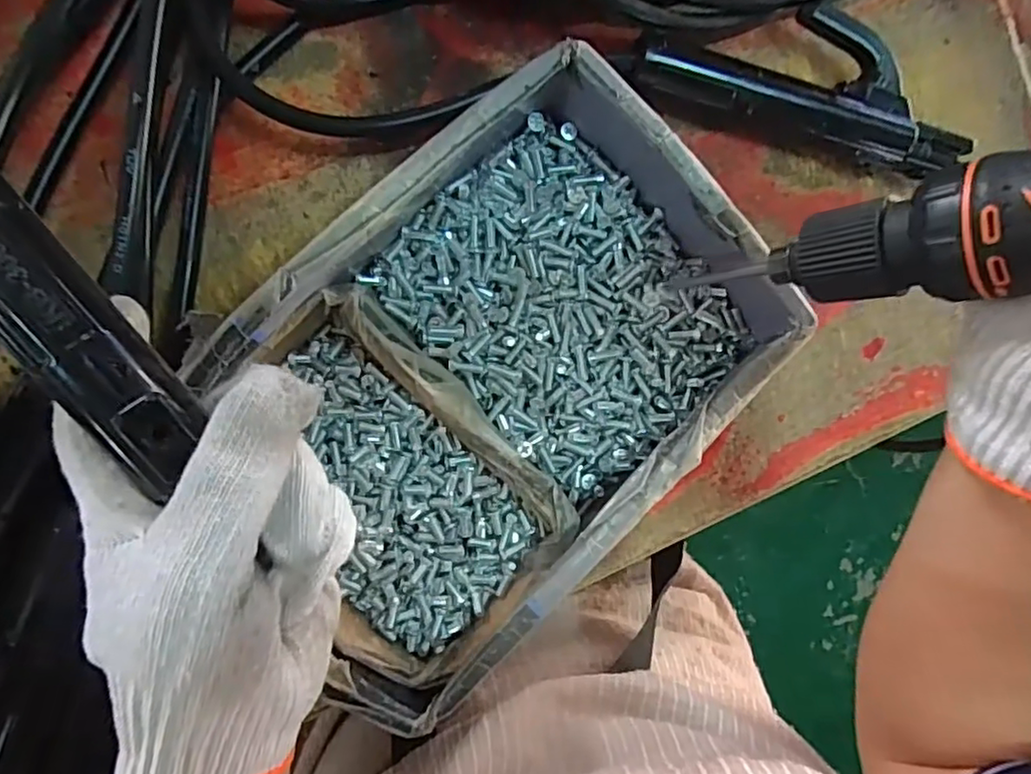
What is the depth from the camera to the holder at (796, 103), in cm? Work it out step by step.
Edges: (648, 34), (973, 150)
Physical size parallel to the image plane ≈ 18.3 cm
Apparent size = √((973 − 648)² + (150 − 34)²) = 345 px
Focal length ≈ 630 px
Distance from the camera = focal length × physical size / apparent size = 630 × 18.3 / 345 = 33.4 cm
